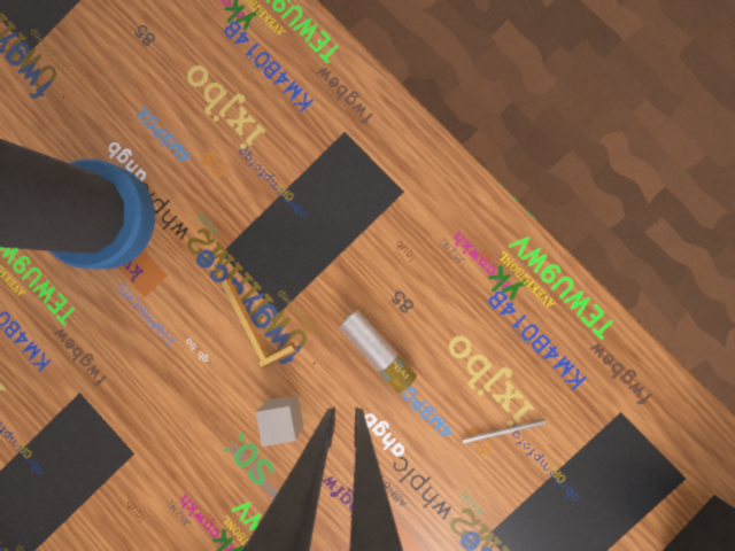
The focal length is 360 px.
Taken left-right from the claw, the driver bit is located 12 centimeters to the right.
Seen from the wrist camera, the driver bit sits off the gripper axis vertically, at 6 centimeters down.
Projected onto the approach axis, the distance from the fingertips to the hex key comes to 13 centimeters.
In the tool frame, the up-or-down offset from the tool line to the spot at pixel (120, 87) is 22 centimeters up.
